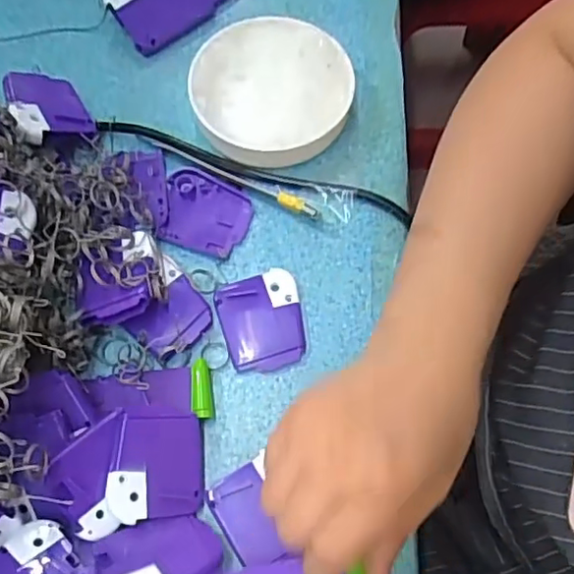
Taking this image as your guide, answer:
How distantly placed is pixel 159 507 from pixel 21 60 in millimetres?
346

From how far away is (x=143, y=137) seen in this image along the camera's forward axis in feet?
1.40

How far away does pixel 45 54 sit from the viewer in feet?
1.53

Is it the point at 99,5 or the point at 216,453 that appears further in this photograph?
the point at 99,5

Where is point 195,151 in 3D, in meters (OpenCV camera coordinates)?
(-0.063, -0.087, 0.417)

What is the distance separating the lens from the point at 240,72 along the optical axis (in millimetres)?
435

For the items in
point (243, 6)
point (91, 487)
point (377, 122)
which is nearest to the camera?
point (91, 487)

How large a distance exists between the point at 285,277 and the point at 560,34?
193 millimetres

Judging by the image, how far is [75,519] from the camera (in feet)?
0.96

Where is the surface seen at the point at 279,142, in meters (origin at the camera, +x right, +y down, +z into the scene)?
(-0.006, -0.088, 0.397)

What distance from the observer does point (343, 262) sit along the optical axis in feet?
1.29

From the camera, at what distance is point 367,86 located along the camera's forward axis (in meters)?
0.45

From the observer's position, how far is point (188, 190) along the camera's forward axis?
410mm

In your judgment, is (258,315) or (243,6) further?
(243,6)

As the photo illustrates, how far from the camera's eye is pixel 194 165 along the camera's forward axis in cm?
41.5

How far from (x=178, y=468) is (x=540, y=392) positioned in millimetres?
217

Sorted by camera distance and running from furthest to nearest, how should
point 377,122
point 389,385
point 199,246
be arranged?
1. point 377,122
2. point 199,246
3. point 389,385

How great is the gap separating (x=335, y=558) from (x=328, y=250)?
0.691ft

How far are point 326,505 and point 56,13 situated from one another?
424 millimetres

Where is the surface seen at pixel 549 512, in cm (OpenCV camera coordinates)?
(14.4, 12.5, 31.8)

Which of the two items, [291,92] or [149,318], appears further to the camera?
[291,92]

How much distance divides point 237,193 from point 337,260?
0.263 feet

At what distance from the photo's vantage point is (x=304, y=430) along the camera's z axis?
0.849ft
